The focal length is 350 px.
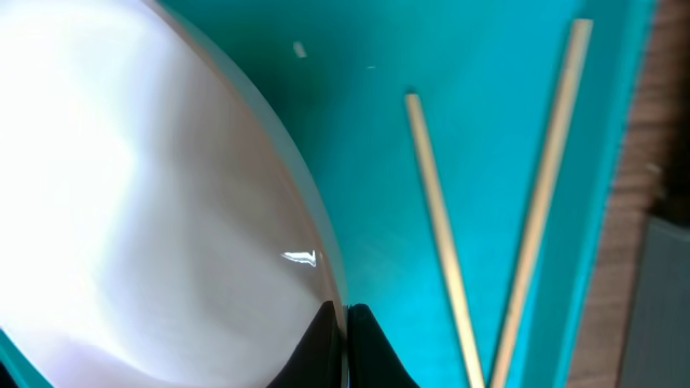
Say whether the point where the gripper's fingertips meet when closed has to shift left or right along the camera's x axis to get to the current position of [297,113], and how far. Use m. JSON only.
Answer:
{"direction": "left", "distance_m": 0.019}

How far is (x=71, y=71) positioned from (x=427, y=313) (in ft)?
0.64

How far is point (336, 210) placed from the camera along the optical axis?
16.4 cm

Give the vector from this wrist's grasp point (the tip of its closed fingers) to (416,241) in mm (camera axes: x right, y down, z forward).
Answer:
(35, -11, 75)

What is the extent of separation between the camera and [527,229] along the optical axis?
165 millimetres

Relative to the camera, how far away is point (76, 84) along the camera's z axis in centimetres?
13.4

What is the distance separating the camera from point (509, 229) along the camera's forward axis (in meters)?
0.17

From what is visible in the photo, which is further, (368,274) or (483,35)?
(368,274)

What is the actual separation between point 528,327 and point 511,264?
45mm

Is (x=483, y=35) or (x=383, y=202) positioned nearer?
(x=483, y=35)

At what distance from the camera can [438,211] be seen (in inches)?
6.40

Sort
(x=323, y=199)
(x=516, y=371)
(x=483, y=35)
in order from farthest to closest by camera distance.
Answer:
(x=516, y=371), (x=323, y=199), (x=483, y=35)

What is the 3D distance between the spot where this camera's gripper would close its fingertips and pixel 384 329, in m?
0.11

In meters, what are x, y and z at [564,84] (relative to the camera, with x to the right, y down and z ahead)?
(0.087, -0.044, 0.138)

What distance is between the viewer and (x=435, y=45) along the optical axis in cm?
13.5

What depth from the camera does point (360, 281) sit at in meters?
0.18

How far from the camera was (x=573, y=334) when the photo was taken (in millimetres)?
176

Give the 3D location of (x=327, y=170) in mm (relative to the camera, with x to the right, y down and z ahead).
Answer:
(-8, -11, 156)

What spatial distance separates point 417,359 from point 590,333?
0.10m

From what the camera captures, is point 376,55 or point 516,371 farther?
point 516,371

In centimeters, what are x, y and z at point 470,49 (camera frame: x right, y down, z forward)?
(4.8, -5.7, 13.5)

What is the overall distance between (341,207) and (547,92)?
0.325 feet

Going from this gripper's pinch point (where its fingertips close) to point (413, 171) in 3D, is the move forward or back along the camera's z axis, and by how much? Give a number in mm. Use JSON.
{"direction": "forward", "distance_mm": 61}

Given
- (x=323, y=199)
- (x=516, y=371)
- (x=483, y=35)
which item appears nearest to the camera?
(x=483, y=35)

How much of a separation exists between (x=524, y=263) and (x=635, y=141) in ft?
0.24

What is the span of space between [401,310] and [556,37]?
14.4 cm

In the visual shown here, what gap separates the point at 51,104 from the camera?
0.14 metres
